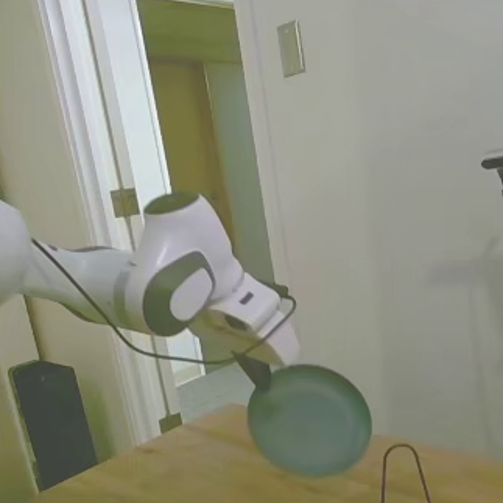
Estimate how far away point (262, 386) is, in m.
0.95
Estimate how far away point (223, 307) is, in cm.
79.6
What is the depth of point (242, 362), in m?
0.93
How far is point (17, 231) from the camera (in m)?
0.54
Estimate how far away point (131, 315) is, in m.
0.70
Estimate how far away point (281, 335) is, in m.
0.81
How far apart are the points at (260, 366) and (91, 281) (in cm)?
28.7
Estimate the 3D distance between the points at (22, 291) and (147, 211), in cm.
16.6
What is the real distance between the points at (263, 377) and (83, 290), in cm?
30.8
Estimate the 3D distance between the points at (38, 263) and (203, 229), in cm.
18.7
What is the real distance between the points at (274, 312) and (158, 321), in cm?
16.8
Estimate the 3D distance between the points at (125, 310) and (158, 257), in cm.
7.1
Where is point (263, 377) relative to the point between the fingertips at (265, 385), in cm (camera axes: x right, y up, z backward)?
0.0, 1.4, 2.8
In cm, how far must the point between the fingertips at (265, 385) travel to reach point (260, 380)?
3.4
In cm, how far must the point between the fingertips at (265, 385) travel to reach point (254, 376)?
3.7
